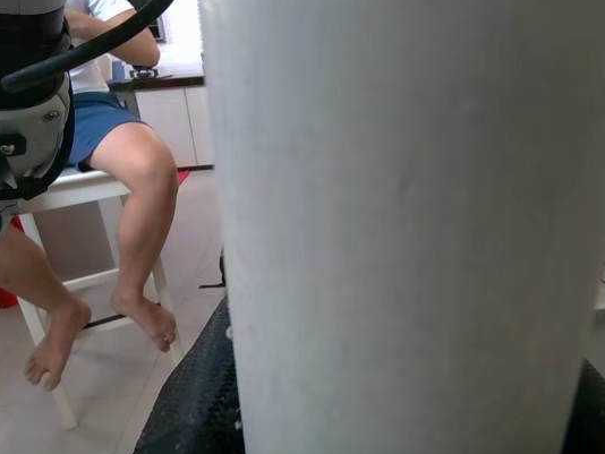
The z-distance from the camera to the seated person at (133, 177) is 0.918 m.
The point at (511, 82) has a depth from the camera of 0.045 m.
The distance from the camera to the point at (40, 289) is 0.968 m.
